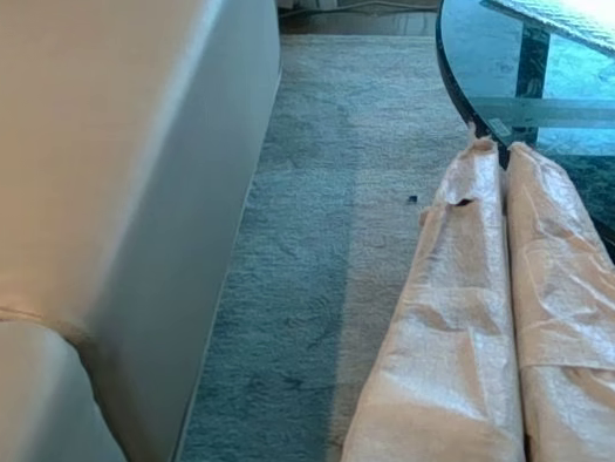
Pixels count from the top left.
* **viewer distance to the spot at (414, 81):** 153.6 centimetres.
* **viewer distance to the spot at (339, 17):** 179.0 centimetres.
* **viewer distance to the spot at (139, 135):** 67.4 centimetres.
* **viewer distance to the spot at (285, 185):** 130.1 centimetres.
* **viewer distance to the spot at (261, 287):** 112.0 centimetres.
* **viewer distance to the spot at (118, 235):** 59.5 centimetres.
